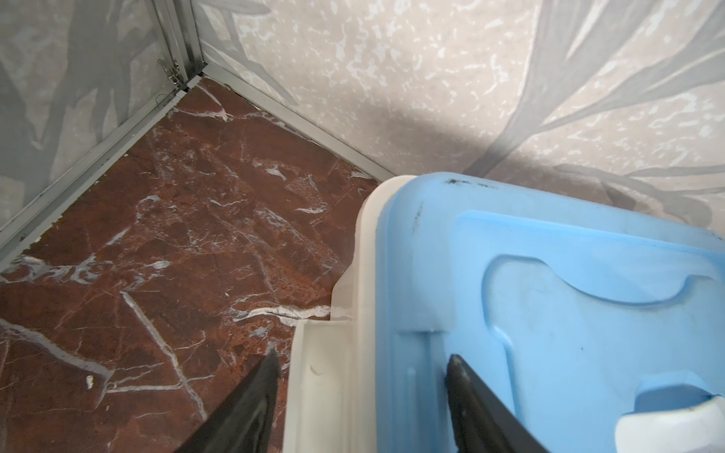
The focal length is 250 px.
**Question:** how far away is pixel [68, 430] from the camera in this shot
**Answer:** The camera is 18.3 cm from pixel [68, 430].

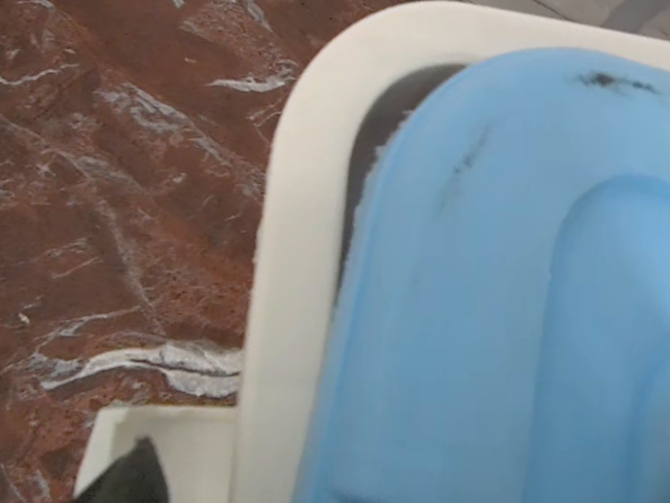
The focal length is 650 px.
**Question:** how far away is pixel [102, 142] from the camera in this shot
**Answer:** The camera is 28.2 cm from pixel [102, 142].

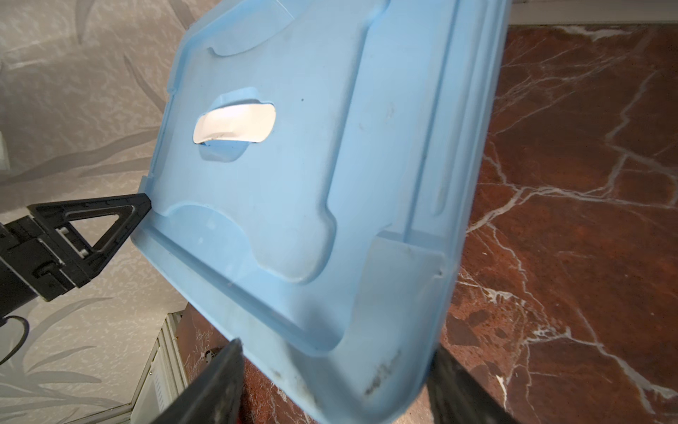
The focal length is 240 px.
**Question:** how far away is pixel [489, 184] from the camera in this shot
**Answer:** The camera is 22.7 cm from pixel [489, 184].

